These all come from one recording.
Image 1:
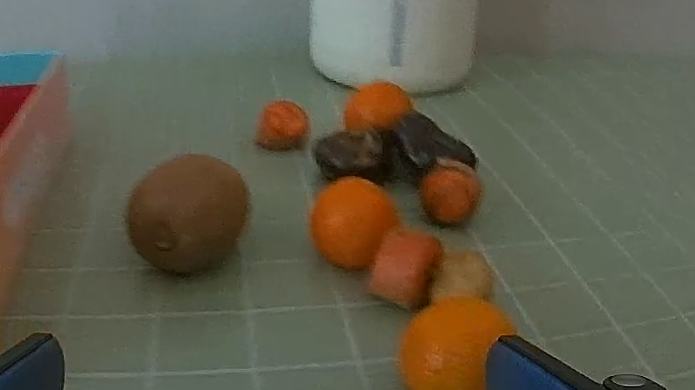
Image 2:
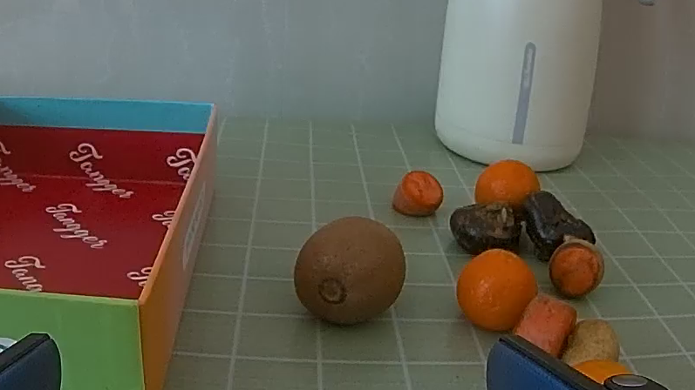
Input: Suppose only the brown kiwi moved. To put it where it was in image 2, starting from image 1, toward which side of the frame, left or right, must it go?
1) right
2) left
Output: 1) right
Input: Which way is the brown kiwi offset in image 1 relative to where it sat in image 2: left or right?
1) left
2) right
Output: 1) left
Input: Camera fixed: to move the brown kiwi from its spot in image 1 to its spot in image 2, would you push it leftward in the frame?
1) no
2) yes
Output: 1) no
